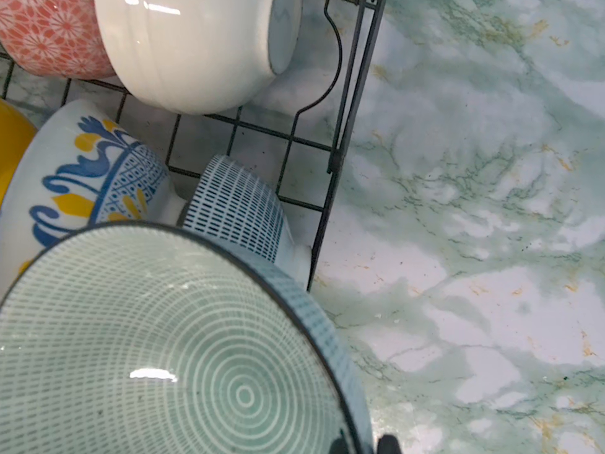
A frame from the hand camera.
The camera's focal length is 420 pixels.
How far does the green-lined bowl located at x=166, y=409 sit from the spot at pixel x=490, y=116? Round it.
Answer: 26 centimeters
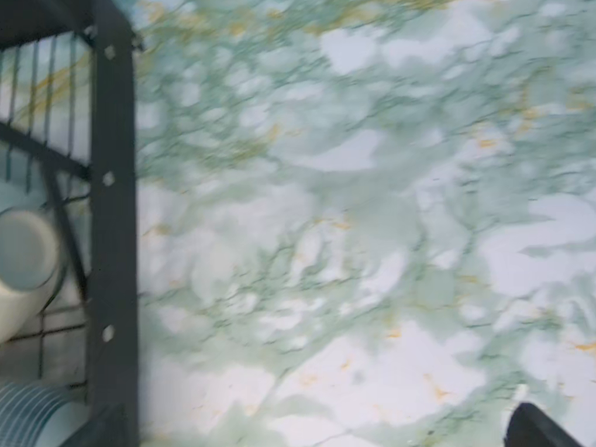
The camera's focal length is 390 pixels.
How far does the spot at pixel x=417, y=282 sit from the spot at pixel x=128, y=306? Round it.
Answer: 20 centimeters
